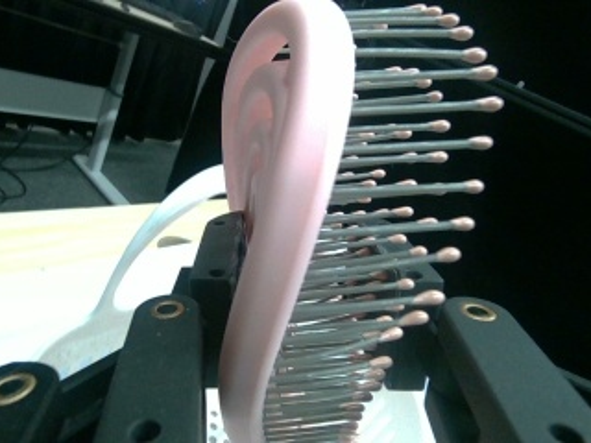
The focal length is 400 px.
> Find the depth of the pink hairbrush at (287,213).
Maybe 0.2 feet.
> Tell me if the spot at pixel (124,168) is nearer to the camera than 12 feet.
yes
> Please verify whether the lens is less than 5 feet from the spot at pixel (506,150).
yes
